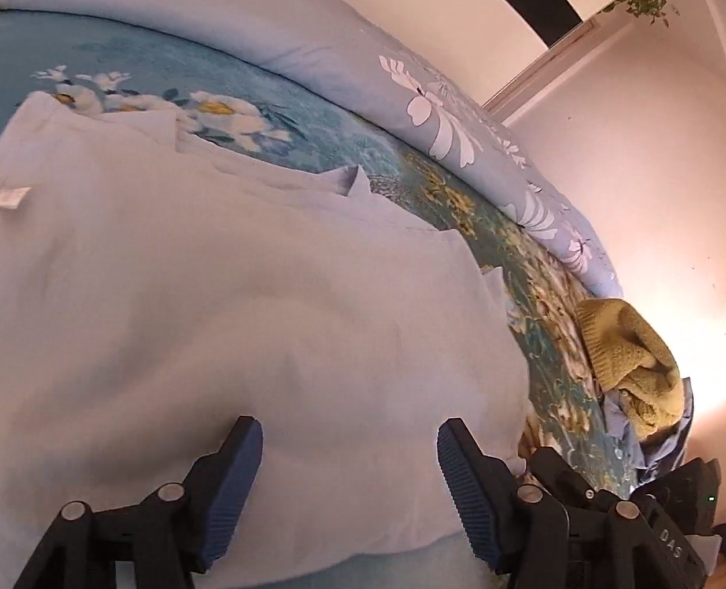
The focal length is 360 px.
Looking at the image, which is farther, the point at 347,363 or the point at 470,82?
the point at 470,82

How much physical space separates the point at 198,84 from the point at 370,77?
21.1cm

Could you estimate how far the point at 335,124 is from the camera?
0.350 metres

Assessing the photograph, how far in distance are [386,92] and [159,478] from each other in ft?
1.445

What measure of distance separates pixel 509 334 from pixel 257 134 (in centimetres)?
27.6

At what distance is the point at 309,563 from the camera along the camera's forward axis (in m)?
0.110

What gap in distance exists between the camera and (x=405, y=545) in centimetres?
13.9

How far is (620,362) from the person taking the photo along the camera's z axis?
450 mm

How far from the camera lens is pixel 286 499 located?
119 millimetres

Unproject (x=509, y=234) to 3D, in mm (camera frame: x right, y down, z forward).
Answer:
(234, -99, 530)

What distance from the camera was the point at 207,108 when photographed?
0.783 feet

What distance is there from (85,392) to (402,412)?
0.482 feet

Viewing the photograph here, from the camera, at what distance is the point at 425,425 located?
18.3 centimetres

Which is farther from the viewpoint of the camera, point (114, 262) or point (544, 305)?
point (544, 305)

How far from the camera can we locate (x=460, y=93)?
44.97 inches

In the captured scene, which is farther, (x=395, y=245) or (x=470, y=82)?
(x=470, y=82)

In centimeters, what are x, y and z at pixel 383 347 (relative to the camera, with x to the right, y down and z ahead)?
(1.1, 2.8, 18.9)

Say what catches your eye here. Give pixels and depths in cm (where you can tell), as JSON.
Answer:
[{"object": "small white label", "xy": [6, 198]}, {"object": "pale lilac garment", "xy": [155, 326], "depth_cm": 11.9}, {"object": "lilac flowered quilt", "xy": [282, 19]}]
